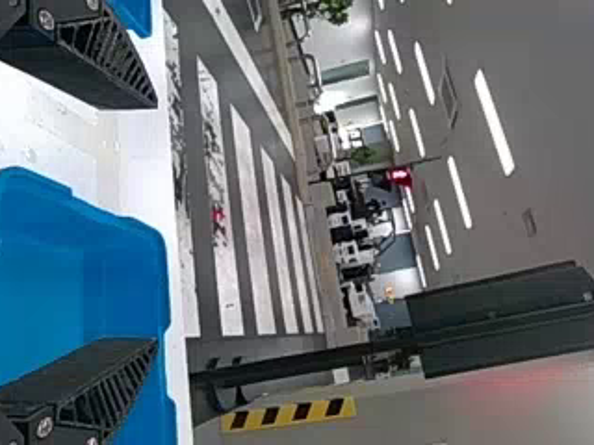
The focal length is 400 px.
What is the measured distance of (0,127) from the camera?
40.8cm

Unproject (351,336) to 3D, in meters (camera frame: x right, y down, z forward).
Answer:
(0.983, 2.046, 7.207)

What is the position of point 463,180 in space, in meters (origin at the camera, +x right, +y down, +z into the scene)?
(2.618, -0.659, 6.282)

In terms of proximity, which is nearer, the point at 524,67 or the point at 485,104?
the point at 524,67

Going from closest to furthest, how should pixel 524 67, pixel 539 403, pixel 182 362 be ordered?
pixel 182 362 → pixel 539 403 → pixel 524 67

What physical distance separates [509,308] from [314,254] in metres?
5.718

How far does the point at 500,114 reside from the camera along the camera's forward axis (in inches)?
168.78

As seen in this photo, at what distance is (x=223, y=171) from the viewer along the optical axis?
338.9 cm

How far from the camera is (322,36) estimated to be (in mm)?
8191

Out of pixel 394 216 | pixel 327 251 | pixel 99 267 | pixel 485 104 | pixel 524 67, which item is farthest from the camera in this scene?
pixel 394 216

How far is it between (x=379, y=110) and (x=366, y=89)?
20.15 inches

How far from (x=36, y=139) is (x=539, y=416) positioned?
244.4 cm

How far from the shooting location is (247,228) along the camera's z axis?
12.211ft

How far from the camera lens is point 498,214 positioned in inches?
196.47

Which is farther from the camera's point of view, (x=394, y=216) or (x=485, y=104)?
(x=394, y=216)

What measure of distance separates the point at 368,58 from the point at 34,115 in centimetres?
867.9

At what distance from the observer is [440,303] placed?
1.640 meters

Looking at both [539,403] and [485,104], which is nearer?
[539,403]

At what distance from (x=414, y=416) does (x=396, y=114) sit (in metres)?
6.810

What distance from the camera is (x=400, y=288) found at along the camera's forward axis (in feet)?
29.711

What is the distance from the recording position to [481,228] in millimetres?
5825

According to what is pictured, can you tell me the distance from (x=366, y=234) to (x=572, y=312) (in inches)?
276.19

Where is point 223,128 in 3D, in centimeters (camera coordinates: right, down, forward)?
(-65.7, -84.4, 363.5)
